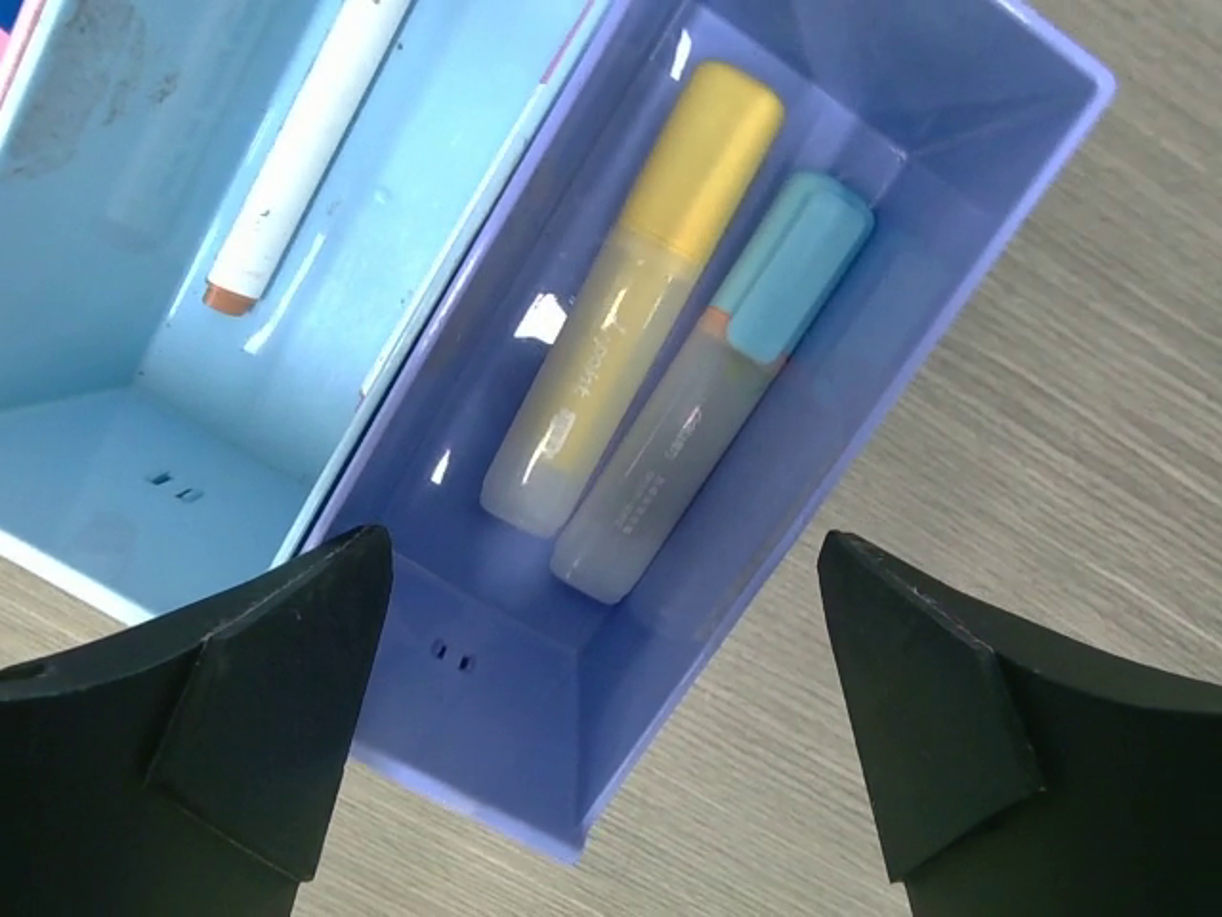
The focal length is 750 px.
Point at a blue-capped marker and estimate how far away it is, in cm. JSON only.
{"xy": [716, 394], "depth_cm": 18.4}
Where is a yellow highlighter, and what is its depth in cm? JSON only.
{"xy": [629, 298], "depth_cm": 17.4}
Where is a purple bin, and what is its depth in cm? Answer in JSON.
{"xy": [919, 346], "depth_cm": 12.5}
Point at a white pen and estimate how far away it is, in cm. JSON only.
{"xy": [306, 163], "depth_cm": 17.8}
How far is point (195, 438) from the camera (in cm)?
19.6
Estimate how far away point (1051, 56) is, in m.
0.119
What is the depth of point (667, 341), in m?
0.189
